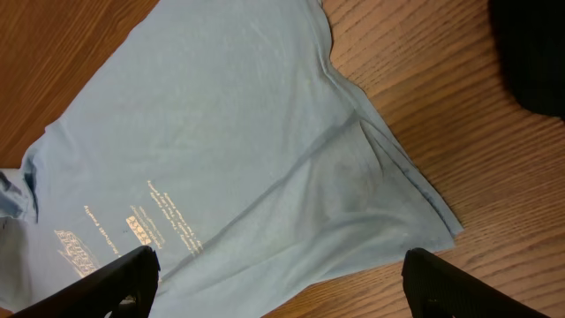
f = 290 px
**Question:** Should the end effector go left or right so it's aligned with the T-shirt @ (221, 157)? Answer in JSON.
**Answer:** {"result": "left"}

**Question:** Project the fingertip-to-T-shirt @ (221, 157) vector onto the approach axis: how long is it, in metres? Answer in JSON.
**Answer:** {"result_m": 0.197}

